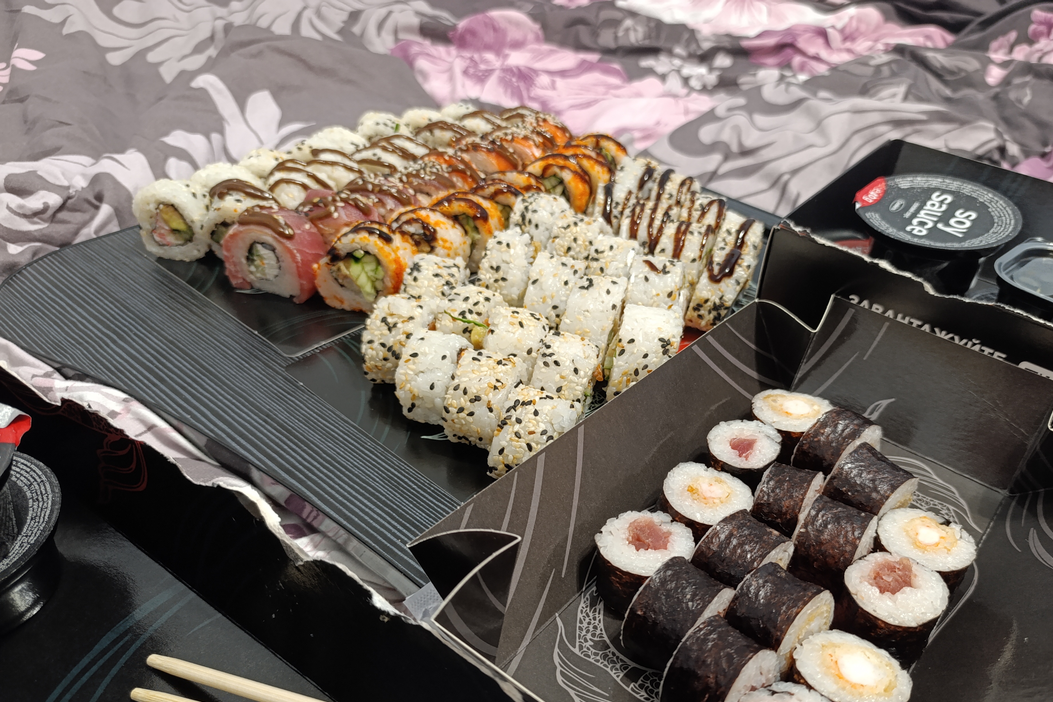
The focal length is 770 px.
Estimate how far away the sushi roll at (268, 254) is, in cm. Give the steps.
Opposite edges: (222, 248), (327, 248)
True size ≈ 5.5 cm
Size in pixels = 327 − 222 = 105 px
Distance from the camera = focal length × true size ÷ size in pixels = 770 × 5.5 ÷ 105 = 40.3 cm
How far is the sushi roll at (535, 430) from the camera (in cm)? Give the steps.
Opposite edges: (487, 473), (582, 406)
True size ≈ 4.5 cm
Size in pixels = √((582 − 487)² + (473 − 406)²) = 116 px
Distance from the camera = focal length × true size ÷ size in pixels = 770 × 4.5 ÷ 116 = 29.9 cm
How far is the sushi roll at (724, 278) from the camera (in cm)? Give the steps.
Opposite edges: (750, 218), (703, 331)
True size ≈ 6.6 cm
Size in pixels = √((750 − 703)² + (331 − 218)²) = 122 px
Distance from the camera = focal length × true size ÷ size in pixels = 770 × 6.6 ÷ 122 = 41.7 cm
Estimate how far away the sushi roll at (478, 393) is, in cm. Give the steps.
Opposite edges: (497, 353), (462, 441)
True size ≈ 4.0 cm
Size in pixels = √((497 − 462)² + (441 − 353)²) = 95 px
Distance from the camera = focal length × true size ÷ size in pixels = 770 × 4.0 ÷ 95 = 32.4 cm
